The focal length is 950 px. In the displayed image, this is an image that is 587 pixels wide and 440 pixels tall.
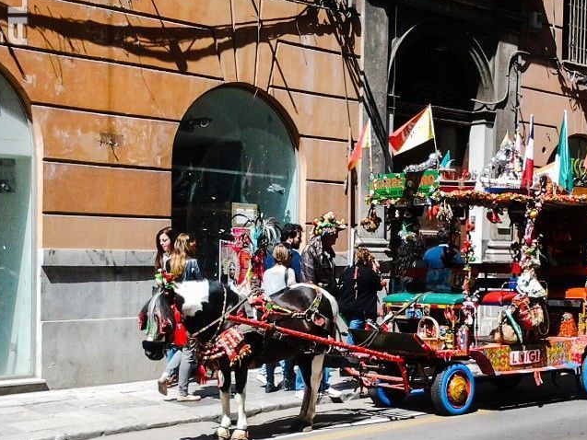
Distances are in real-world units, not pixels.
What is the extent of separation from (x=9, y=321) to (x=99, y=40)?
3.82 metres

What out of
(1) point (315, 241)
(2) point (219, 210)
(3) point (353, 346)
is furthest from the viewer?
(2) point (219, 210)

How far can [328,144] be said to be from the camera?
15.0 meters

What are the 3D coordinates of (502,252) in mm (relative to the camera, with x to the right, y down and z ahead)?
(3819, 597, 17204)

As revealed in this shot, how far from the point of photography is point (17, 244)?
1209 centimetres

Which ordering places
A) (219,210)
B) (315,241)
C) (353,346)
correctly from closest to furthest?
(353,346) → (315,241) → (219,210)

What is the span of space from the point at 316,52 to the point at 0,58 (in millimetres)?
5149

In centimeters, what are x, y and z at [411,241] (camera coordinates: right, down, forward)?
(142, 26, 1133)

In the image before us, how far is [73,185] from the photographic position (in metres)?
12.2

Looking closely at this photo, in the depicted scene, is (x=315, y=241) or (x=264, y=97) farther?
(x=264, y=97)

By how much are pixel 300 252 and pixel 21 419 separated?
5078mm

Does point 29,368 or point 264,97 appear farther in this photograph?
point 264,97

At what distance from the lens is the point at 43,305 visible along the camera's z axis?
472 inches

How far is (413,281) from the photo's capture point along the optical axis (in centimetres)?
1136

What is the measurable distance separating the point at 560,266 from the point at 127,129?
19.7ft

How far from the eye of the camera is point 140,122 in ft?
42.1

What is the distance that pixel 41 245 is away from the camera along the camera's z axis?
12.0 meters

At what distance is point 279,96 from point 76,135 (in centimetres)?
347

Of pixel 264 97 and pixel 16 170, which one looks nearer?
pixel 16 170

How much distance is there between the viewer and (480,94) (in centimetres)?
1744

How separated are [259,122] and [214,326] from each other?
6347 millimetres

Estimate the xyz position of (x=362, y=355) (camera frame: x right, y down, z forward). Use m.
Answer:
(0.75, 1.48, 10.30)

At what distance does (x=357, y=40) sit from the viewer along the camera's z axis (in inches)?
604
